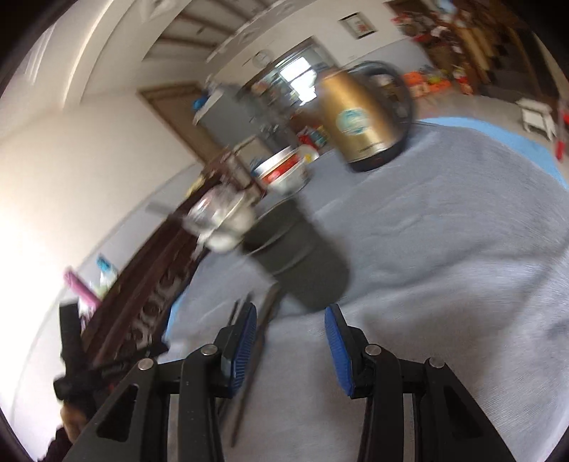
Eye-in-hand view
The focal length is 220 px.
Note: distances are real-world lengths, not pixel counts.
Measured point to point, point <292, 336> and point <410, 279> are 13.1 cm apart.
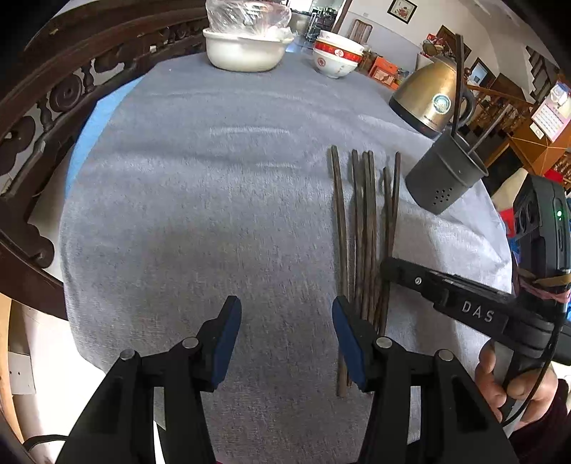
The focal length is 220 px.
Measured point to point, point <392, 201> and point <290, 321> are 17.5 cm apart.
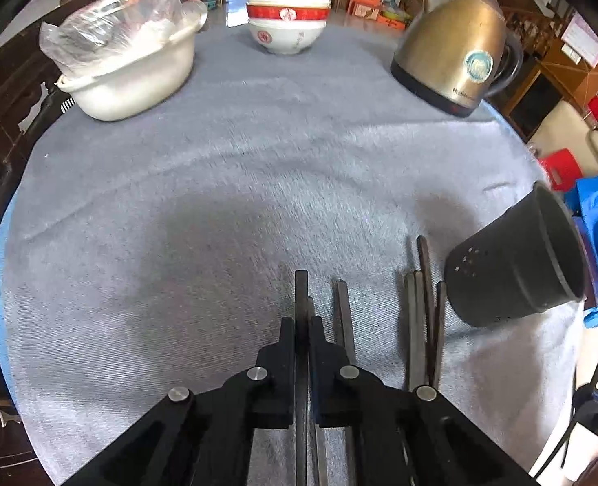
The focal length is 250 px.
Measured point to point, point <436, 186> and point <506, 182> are 15.4 cm apart.
